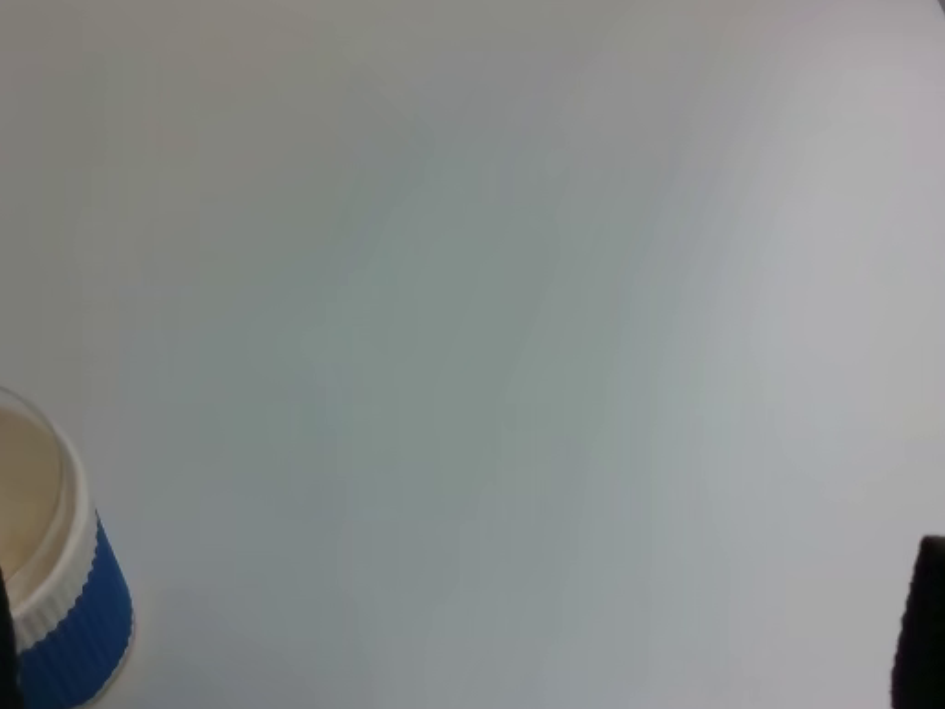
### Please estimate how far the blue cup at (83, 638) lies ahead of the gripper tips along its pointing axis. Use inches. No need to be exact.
7

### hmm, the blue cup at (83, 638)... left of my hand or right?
left

